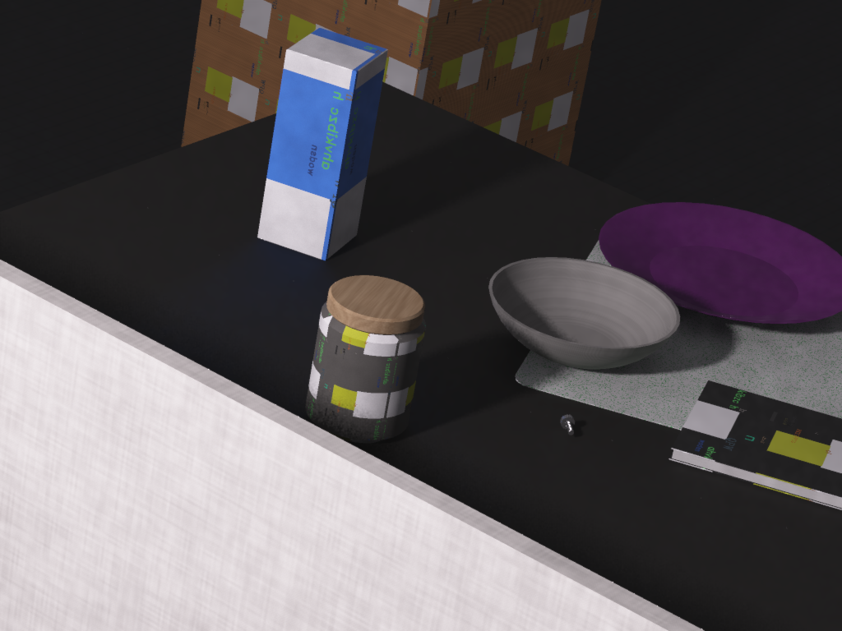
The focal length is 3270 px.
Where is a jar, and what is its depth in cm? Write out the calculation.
Location: (366, 359)
Opposite edges: (315, 350), (418, 367)
Size in the image = sqrt((418 - 315)^2 + (367 - 350)^2) = 104 px
Real size ≈ 8.6 cm
Depth = focal length * real size / size in the image = 3270 * 8.6 / 104 = 270.4 cm
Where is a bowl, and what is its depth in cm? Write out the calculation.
Location: (582, 311)
Opposite edges: (490, 295), (674, 332)
Size in the image = sqrt((674 - 490)^2 + (332 - 295)^2) = 188 px
Real size ≈ 16.6 cm
Depth = focal length * real size / size in the image = 3270 * 16.6 / 188 = 288.7 cm
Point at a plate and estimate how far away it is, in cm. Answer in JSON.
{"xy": [727, 261], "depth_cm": 311.1}
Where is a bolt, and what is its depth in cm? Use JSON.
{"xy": [567, 423], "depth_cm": 276.4}
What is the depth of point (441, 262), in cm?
302.0
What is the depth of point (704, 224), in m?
3.154
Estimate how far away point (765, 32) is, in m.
6.278
